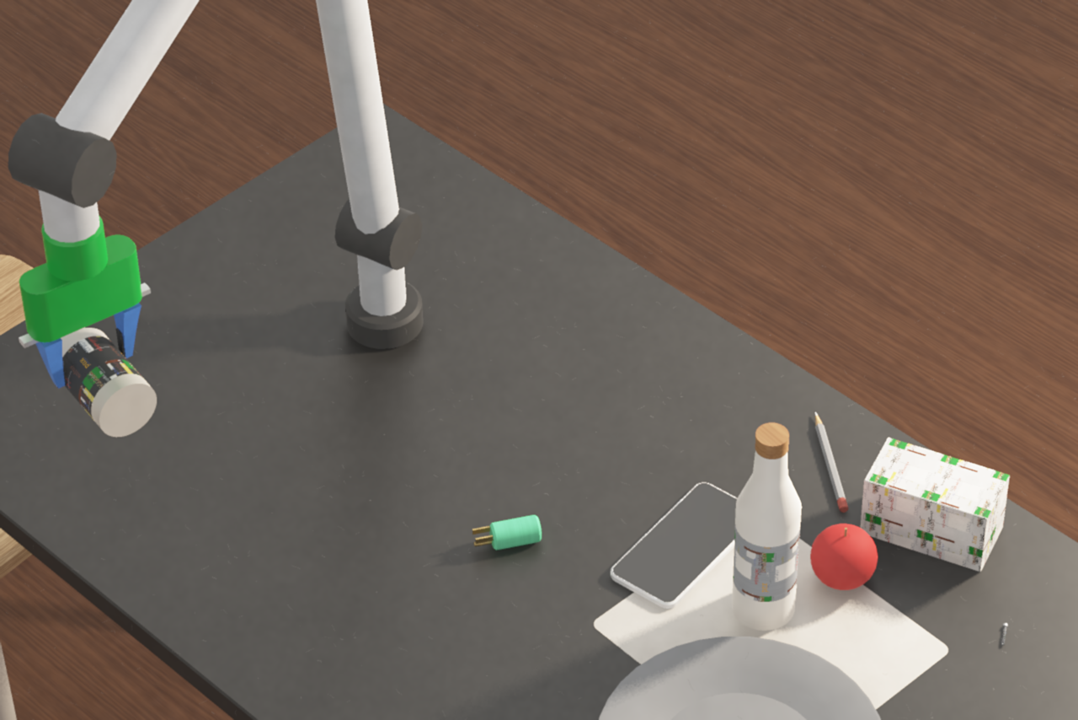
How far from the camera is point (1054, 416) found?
4288mm

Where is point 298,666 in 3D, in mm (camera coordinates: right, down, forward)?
(-226, 287, 2825)

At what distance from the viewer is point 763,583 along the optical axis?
2.803 m

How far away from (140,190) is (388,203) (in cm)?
172.8

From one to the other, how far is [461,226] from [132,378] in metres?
0.718

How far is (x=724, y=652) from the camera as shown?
280.8 cm

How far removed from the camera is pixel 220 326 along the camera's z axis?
3.169 metres

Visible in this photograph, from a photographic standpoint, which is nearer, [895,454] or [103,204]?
[895,454]

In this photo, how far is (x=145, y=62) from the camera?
99.88 inches

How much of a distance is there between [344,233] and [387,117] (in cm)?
38.8

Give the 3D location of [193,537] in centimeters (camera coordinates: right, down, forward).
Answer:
(-33.8, 17.4, 294.8)

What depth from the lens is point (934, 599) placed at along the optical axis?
287.3 centimetres

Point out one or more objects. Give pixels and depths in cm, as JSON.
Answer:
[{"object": "plug", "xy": [510, 533], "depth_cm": 291.4}, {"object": "box", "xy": [934, 503], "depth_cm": 286.5}]

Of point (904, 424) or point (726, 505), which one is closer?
point (726, 505)

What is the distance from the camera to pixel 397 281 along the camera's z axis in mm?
3101

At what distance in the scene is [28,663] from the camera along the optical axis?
156.73 inches

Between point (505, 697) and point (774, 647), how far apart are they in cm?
25.5

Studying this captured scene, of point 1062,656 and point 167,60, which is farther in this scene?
point 167,60
